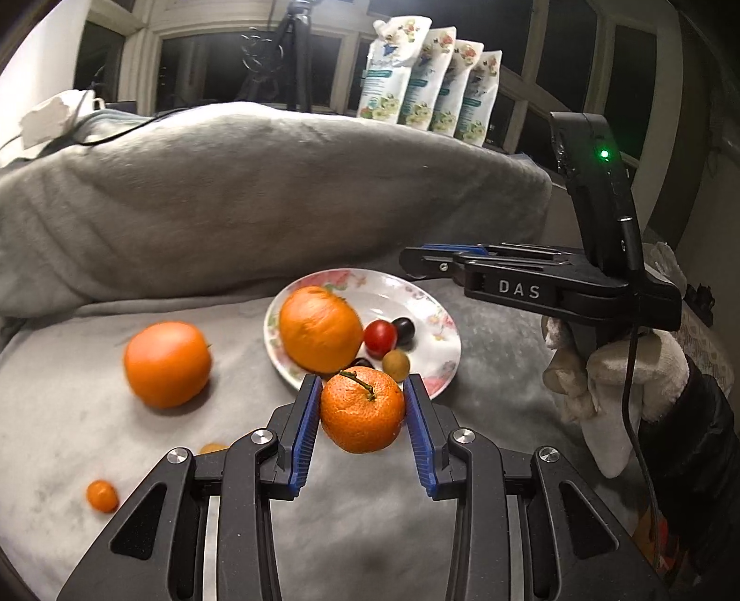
Pixel (x=590, y=427) is at a depth of 14 cm.
Pixel (x=203, y=440) is at a depth of 17 cm.
Pixel (x=435, y=406) is at a depth of 9 cm.
Pixel (x=284, y=269) is at a depth of 30 cm.
Pixel (x=431, y=502) is at a depth of 16 cm.
Pixel (x=372, y=124) is at a depth of 25 cm.
Between pixel (x=372, y=124) and pixel (x=590, y=427), the distance is 32 cm.
Pixel (x=248, y=303) lies at roughly 29 cm from the camera.
